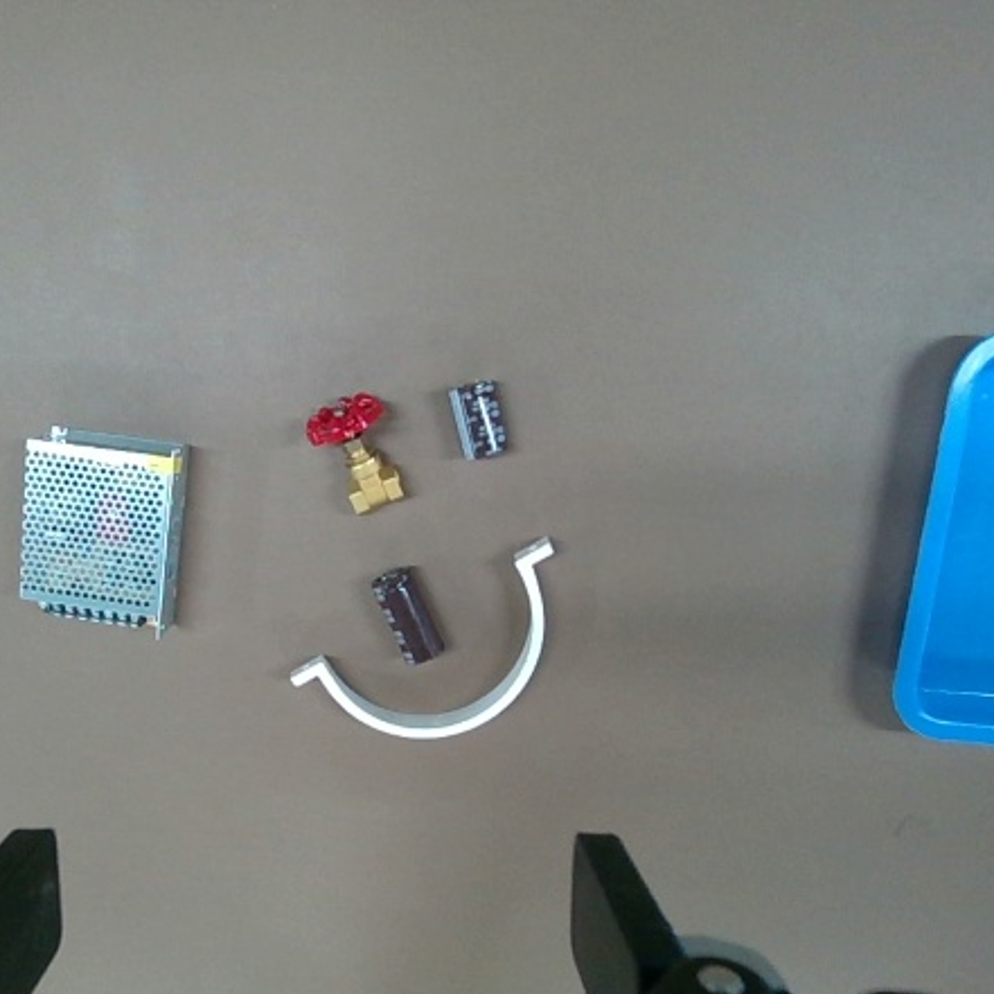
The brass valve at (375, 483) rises 4.2 centimeters from the table.
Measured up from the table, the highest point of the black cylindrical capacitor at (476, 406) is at 2.6 centimeters.
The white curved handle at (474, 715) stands 2.6 centimeters high.
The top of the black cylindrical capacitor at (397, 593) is 2.1 centimeters above the table.
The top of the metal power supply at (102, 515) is 3.5 centimeters above the table.
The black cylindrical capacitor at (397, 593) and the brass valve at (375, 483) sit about 7.6 centimeters from each other.
